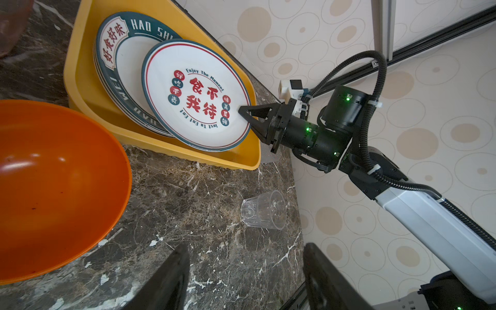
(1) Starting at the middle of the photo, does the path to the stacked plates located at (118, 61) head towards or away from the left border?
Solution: Towards.
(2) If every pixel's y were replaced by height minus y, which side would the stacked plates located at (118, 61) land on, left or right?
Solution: Left.
